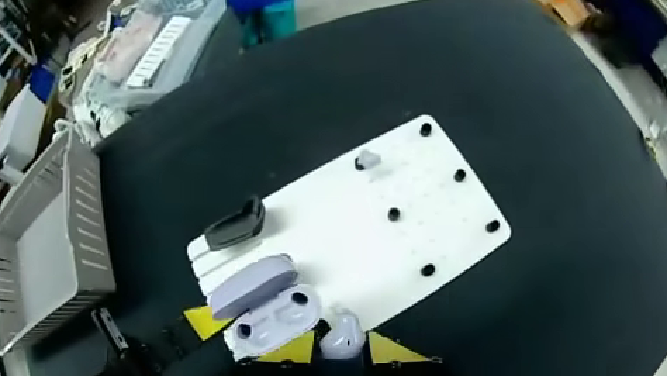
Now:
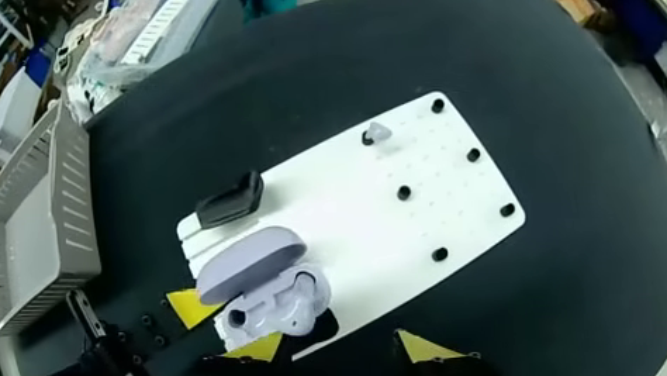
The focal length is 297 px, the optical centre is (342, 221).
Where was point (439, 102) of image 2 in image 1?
[427, 125]
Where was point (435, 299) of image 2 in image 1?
[424, 311]
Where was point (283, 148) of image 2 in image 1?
[282, 174]
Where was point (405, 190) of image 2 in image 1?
[395, 212]
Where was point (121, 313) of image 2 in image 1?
[138, 327]
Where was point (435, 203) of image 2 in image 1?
[424, 222]
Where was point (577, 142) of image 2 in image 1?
[564, 156]
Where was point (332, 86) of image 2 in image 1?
[327, 114]
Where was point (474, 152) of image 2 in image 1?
[460, 173]
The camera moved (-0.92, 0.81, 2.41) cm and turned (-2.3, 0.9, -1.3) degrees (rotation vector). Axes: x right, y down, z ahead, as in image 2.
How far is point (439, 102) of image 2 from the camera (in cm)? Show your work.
Match in image 1: (427, 125)
Lens distortion: too large to triangulate
Depth ≈ 26.4 cm
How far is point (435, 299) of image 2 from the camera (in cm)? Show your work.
Match in image 1: (424, 311)
Lens distortion: small
Without the rotation = (424, 311) rotated by (2.3, -0.9, 1.3) degrees = (416, 300)
Shift in x = 416 - 435 = -19 px
Pixels from centre = 416 - 342 = 74 px
Depth = (focal length * move right - pixels from centre * move ahead) / shift = (297 * (-0.92) - 74 * 2.41) / (-19) = (-273.24 - 178.34) / (-19) = -451.58 / (-19) = 23.8 cm
